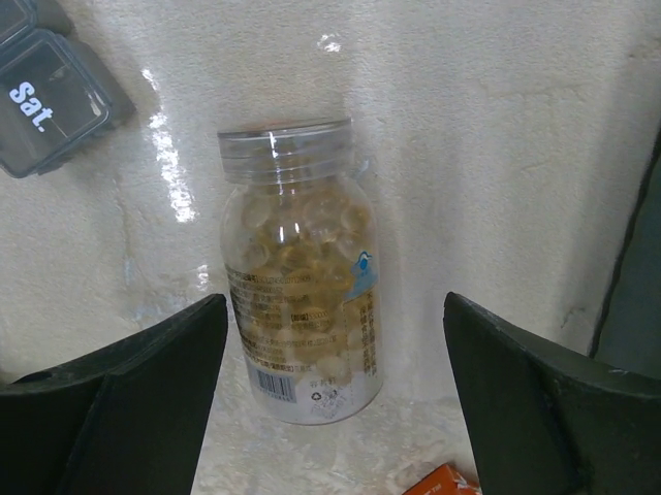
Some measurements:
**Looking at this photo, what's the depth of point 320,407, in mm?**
128 mm

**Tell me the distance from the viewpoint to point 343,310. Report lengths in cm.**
11.9 cm

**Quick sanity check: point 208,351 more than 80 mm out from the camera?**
yep

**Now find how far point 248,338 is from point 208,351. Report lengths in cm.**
1.3 cm

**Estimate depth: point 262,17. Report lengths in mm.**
131 mm

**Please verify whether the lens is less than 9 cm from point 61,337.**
nope

